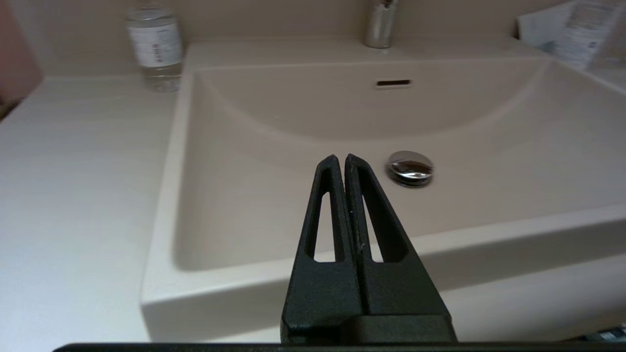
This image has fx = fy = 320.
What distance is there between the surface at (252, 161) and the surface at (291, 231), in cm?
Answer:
13.1 cm.
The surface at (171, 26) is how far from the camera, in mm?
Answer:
456 mm.
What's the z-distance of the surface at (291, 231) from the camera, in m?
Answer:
0.335 m.
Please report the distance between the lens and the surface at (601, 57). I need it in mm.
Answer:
674 mm.
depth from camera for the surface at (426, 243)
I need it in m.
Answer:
0.223 m.
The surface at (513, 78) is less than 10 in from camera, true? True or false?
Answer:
False.
